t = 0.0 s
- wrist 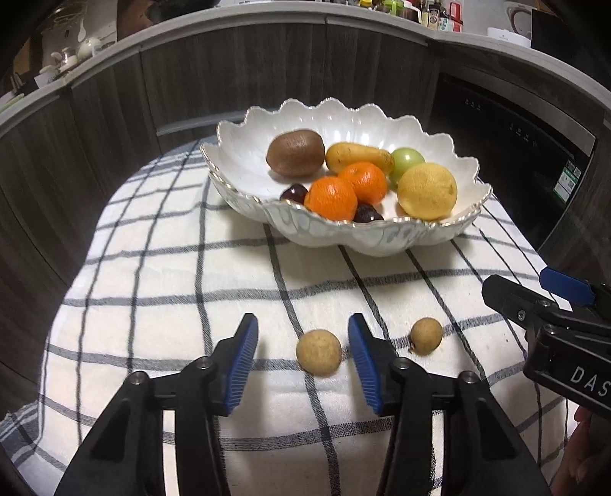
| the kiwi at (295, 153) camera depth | 0.214 meters |
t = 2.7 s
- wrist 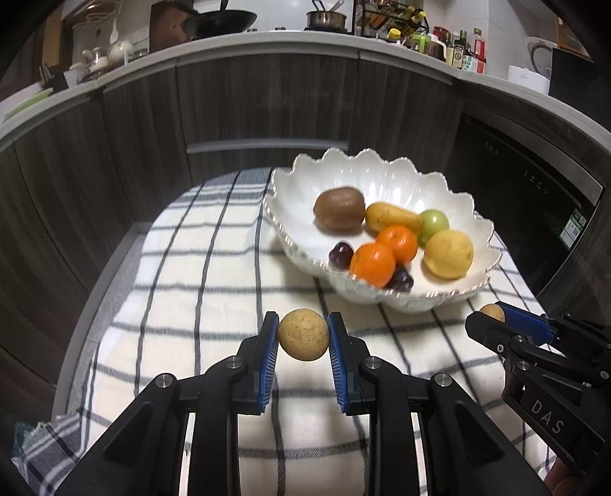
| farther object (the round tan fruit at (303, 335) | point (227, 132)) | point (227, 132) |
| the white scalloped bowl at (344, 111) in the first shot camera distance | 0.291 meters |
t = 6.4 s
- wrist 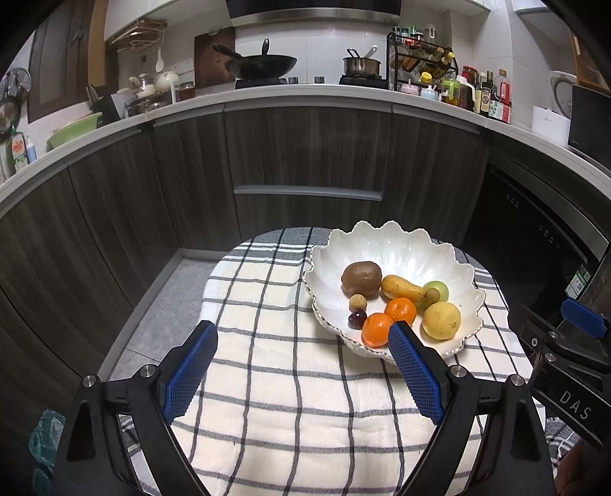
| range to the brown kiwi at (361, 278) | 0.339 meters |
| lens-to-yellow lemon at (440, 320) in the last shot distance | 0.262 meters |
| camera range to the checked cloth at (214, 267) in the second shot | 0.247 meters |
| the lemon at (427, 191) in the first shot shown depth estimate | 0.169 meters |
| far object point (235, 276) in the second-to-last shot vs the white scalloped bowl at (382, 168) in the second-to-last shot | the white scalloped bowl at (382, 168) in the second-to-last shot |
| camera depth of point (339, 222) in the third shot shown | 0.924 meters |
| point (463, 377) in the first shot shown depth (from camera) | 0.062 meters |
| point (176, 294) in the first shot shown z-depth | 0.158 meters |
